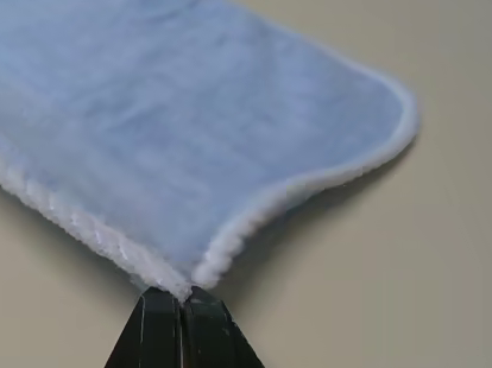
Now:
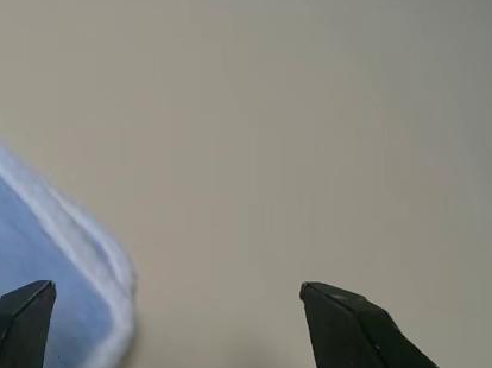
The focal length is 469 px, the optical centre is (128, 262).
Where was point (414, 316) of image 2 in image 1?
out of view
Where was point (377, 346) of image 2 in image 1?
on the gripper
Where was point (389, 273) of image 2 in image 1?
out of view
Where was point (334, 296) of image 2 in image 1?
on the gripper
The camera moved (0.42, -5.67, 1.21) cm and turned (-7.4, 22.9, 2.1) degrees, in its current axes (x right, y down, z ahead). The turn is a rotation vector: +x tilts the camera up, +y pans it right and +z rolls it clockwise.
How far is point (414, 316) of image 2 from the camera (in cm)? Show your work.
Same point in image 1: out of view, so can't triangulate
Depth by eye ~ 24.2 cm
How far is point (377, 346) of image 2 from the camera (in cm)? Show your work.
Same point in image 1: it moves with the camera, so can't triangulate
Depth by eye ~ 9.0 cm
